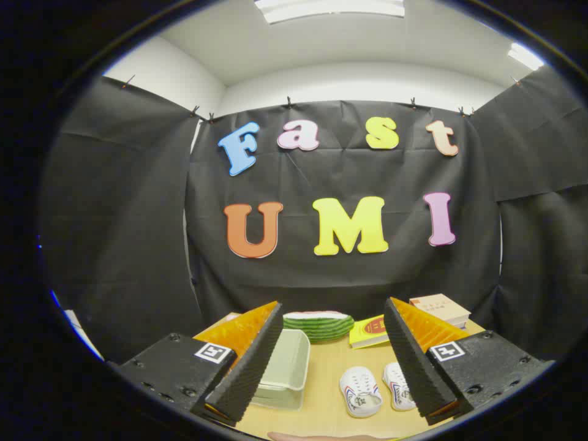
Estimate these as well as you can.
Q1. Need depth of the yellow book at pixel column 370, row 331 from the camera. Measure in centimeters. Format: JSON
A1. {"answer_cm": 59.6}

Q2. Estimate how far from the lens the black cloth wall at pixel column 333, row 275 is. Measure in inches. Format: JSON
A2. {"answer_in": 35.7}

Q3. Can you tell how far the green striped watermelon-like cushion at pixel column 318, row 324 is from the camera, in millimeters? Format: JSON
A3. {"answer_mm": 617}

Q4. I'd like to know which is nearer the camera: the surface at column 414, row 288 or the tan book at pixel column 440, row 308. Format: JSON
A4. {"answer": "tan book at pixel column 440, row 308"}

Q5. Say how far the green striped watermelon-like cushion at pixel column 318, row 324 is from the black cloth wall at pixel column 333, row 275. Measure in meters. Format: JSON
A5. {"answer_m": 0.336}

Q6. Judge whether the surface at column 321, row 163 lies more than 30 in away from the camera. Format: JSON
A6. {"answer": true}

